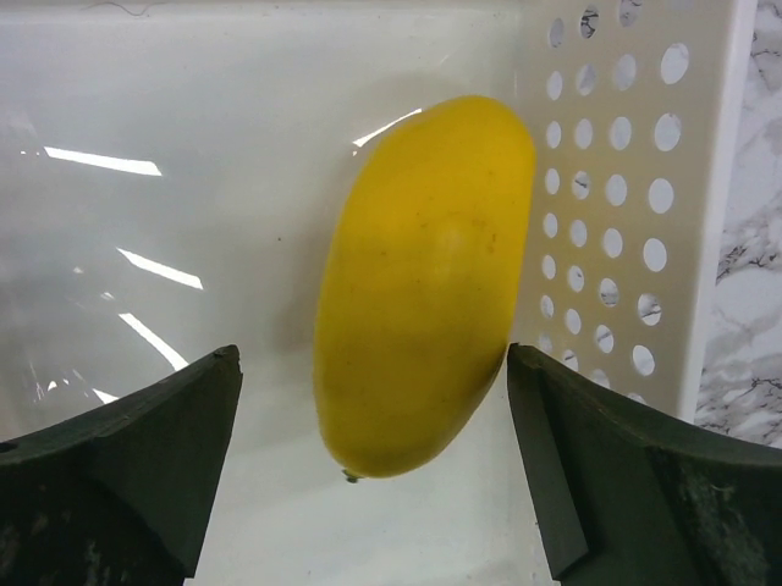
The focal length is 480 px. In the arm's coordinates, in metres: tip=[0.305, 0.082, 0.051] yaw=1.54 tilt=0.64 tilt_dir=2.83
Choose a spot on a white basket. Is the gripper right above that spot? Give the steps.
White basket: pixel (183, 134)
Going straight down, the gripper lands at: (376, 359)
Gap right in the picture ≈ -0.054 m
Gap up in the picture ≈ 0.069 m
Picture right, in the arm's axes = (cos(yaw), sin(yaw)) = (cos(1.54), sin(1.54)) = (0.031, 1.000)
Picture up, in the arm's axes = (-sin(yaw), cos(yaw)) = (-1.000, 0.031)
Move = gap right × picture right + gap up × picture up = -0.054 × (0.031, 1.000) + 0.069 × (-1.000, 0.031) = (-0.071, -0.052) m
New position = tip + move = (0.305, 0.082) + (-0.071, -0.052) = (0.234, 0.030) m
Distance to move = √((-0.071)² + (-0.052)²) = 0.088 m
Lined up (within 0.02 m)? 0.088 ≥ 0.02, so no
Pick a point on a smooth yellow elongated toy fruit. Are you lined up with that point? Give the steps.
Smooth yellow elongated toy fruit: pixel (417, 308)
Going straight down, the gripper lands at: (376, 359)
Gap right in the picture ≈ 0.008 m
Gap up in the picture ≈ 0.023 m
Picture right, in the arm's axes = (cos(yaw), sin(yaw)) = (cos(1.54), sin(1.54)) = (0.031, 1.000)
Picture up, in the arm's axes = (-sin(yaw), cos(yaw)) = (-1.000, 0.031)
Move = gap right × picture right + gap up × picture up = 0.008 × (0.031, 1.000) + 0.023 × (-1.000, 0.031) = (-0.023, 0.009) m
New position = tip + move = (0.305, 0.082) + (-0.023, 0.009) = (0.282, 0.091) m
Distance to move = √((-0.023)² + 0.009²) = 0.025 m
Lined up (within 0.02 m)? 0.025 ≥ 0.02, so no
